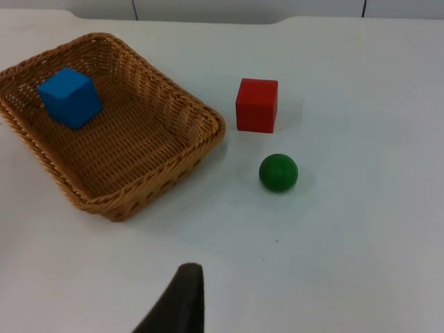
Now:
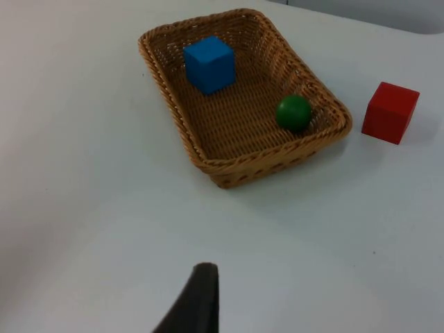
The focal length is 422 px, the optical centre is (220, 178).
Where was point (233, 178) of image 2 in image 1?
[125, 209]
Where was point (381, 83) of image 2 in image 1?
[242, 80]
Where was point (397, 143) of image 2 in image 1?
[272, 132]
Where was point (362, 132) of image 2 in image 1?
[238, 129]
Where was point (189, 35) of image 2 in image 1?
[41, 71]
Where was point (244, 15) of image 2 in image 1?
[94, 40]
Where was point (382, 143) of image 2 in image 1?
[259, 136]
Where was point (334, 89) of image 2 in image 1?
[202, 95]
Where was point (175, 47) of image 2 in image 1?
[28, 87]
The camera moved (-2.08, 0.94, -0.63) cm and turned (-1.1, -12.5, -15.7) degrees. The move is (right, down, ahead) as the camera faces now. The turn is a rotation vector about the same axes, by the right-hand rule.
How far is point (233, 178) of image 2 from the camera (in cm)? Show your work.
Match in image 1: (125, 209)
Lens distortion: small
Corrected for the turn = (125, 209) rotated by (1.1, 12.5, 15.7) degrees = (214, 186)
Disparity in x = 214 - 233 = -19 px
Pixels from centre = 214 - 220 = -6 px
Depth = (focal length × move right - pixels from centre × move ahead) / disparity = (422 × (-2.08) - (-6) × (-0.63)) / (-19) = (-877.76 - 3.78) / (-19) = -881.54 / (-19) = 46.4 cm
